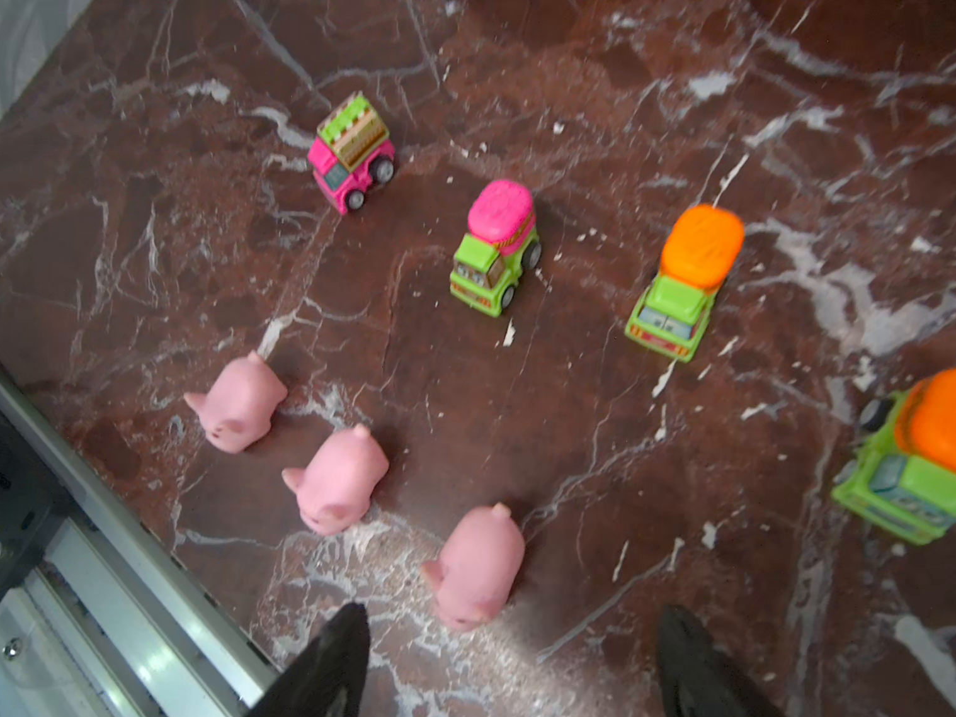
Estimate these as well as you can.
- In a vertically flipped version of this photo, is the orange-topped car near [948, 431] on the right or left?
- right
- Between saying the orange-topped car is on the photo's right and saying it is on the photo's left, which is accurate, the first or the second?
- the first
